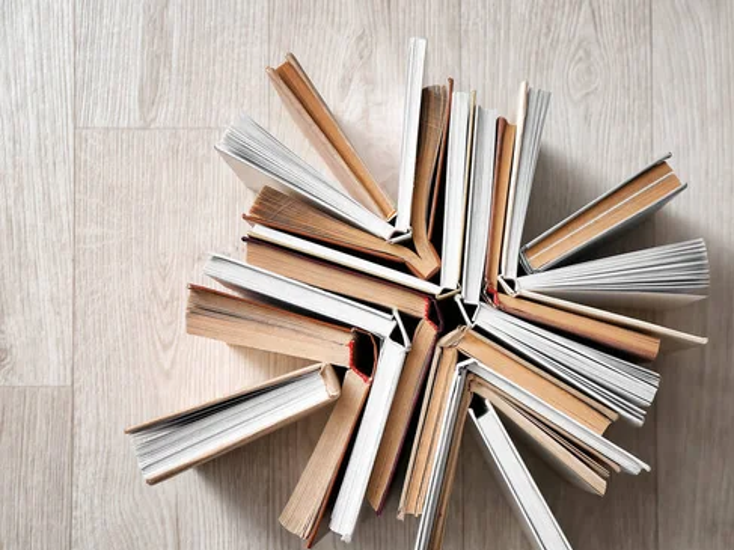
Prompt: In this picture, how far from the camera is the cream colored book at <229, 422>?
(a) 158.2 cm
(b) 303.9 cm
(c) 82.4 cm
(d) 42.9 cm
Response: (c) 82.4 cm

